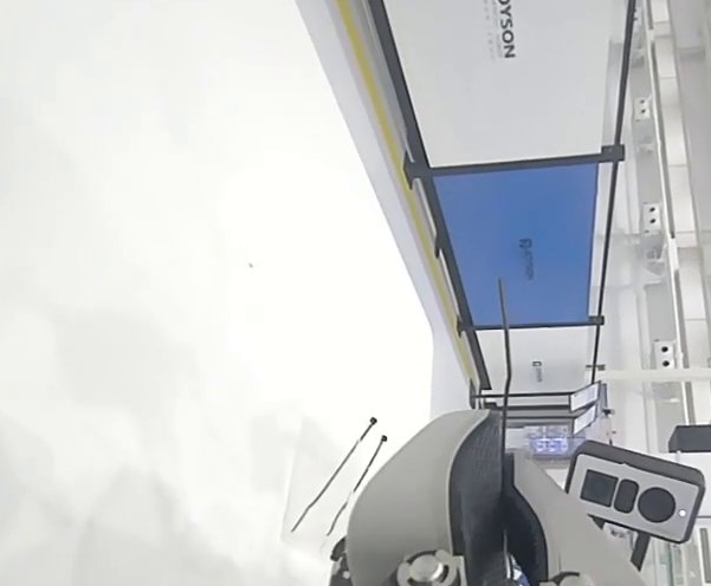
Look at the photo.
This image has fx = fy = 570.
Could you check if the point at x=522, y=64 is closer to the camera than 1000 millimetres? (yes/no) No.
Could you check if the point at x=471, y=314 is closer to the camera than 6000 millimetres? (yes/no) Yes.
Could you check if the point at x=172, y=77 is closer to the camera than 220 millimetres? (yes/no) No.
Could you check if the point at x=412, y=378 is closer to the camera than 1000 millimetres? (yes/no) Yes.
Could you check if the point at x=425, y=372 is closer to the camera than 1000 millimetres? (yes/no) Yes.
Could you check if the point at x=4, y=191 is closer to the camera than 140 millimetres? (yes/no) No.
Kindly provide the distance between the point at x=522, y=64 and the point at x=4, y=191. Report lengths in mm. 2295 millimetres.
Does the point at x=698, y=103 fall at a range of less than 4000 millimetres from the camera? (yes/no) No.
